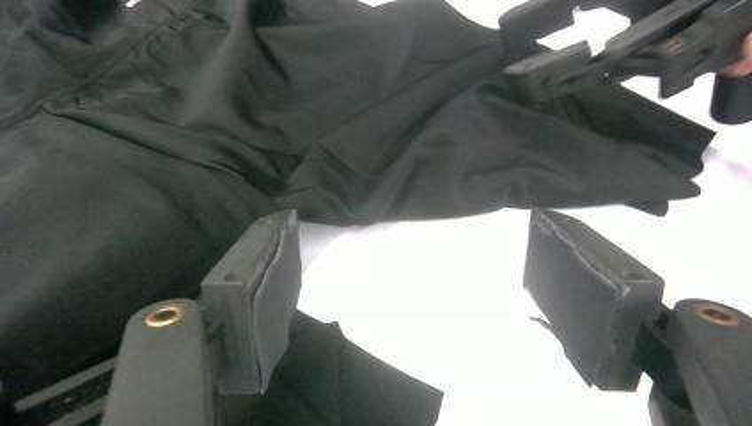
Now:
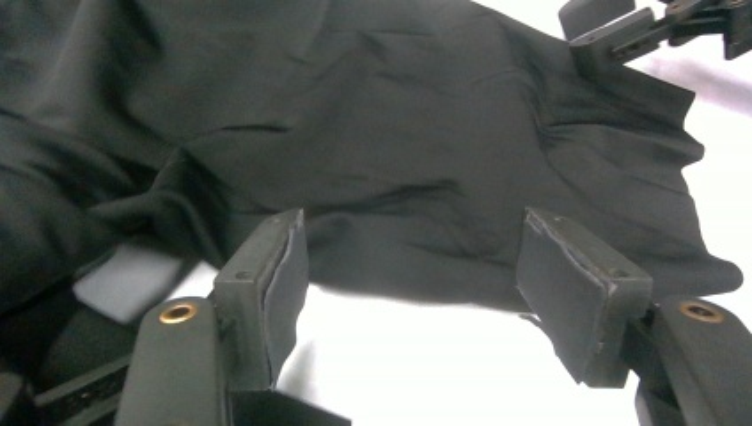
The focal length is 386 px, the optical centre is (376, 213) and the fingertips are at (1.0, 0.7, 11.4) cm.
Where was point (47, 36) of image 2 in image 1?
[194, 67]
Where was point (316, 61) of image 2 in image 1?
[402, 85]
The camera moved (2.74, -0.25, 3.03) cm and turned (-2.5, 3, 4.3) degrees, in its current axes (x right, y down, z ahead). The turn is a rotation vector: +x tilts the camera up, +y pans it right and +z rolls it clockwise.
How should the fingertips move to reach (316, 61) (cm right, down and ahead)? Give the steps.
Same point in image 1: (402, 85)
Lens distortion: small
Corrected for the turn = (402, 85) rotated by (2.5, -3, -4.3) degrees = (372, 65)
Disparity in x = 372 - 316 = 56 px
Pixels from centre = 372 - 376 = -4 px
Depth = (focal length × move right - pixels from centre × move ahead) / disparity = (386 × 2.74 - (-4) × 3.03) / 56 = (1057.64 - (-12.12)) / 56 = 1069.76 / 56 = 19.1 cm
Right of the camera = (x - centre x) × depth / focal length = (316 - 376) × 19.1 / 386 = -3.0 cm
Down from the camera = (y - centre y) × depth / focal length = (61 - 213) × 19.1 / 386 = -7.5 cm
From the fingertips = (right, down, depth) - fingertips = (-3.0, -7.5, 19.1) - (1.0, 0.7, 11.4) = (-4.0, -8.2, 7.7) cm
Is that point where the fingertips would close? no
